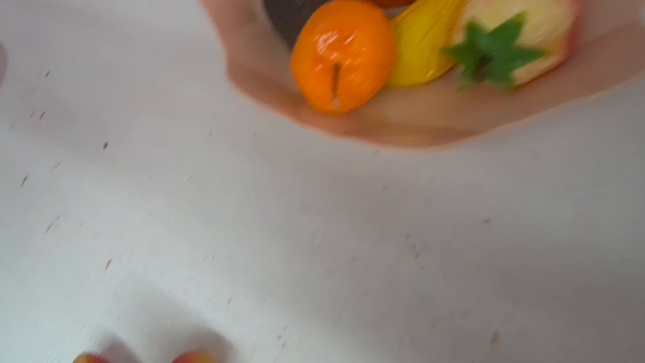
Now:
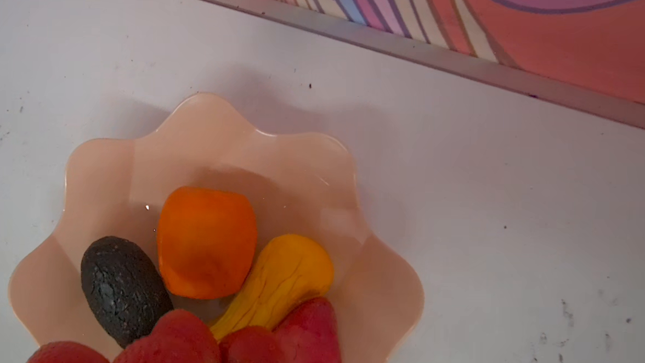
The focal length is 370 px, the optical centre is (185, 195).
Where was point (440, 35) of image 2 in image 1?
out of view
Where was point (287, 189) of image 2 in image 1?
out of view
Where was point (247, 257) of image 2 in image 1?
out of view
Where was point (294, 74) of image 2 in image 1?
out of view
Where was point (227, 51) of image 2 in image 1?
out of view
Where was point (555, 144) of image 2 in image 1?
out of view
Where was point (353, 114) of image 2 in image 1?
out of view
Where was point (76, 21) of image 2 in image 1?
out of view
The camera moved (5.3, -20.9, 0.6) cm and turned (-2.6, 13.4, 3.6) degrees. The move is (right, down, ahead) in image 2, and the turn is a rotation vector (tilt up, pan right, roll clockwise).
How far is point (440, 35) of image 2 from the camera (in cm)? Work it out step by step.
Same point in image 1: out of view, so can't triangulate
Estimated depth ≈ 33.8 cm
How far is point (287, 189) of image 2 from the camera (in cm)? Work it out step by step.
Same point in image 1: out of view, so can't triangulate
Estimated depth ≈ 27.5 cm
